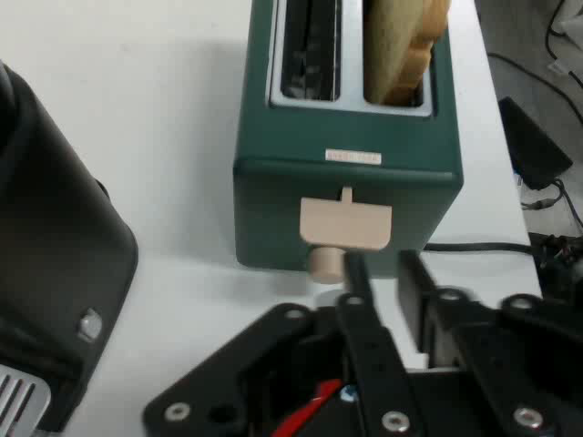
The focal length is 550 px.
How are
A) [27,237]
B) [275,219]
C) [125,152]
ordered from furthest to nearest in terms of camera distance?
[125,152] → [275,219] → [27,237]

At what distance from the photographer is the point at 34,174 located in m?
0.27

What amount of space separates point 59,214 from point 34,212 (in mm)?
24

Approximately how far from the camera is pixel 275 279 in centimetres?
45.3

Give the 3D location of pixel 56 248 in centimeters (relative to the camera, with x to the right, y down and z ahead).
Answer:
(-12.9, 1.7, 30.4)

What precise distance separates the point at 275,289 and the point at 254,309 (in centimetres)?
2.5

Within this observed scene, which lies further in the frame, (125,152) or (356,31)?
(125,152)

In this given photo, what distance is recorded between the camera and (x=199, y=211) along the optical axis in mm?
481

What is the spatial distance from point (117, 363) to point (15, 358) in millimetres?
88

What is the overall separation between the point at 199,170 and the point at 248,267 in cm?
10.7

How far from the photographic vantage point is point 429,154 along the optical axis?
12.15 inches

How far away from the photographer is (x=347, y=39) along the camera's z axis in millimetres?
346

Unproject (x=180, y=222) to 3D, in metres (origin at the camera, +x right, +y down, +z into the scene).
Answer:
(-0.096, 0.004, 0.475)

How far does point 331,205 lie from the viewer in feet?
1.06

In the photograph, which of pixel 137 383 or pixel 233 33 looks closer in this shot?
pixel 137 383

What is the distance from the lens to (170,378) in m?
0.41

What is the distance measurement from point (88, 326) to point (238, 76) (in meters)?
0.30

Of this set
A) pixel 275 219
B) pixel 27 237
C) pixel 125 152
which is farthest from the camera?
pixel 125 152

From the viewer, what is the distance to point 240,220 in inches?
14.17

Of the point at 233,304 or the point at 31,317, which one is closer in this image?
the point at 31,317

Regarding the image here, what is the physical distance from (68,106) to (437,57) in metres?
0.35

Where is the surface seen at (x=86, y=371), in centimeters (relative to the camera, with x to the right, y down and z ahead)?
(-14.3, 10.7, 38.5)

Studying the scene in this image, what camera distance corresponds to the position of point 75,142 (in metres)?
0.51
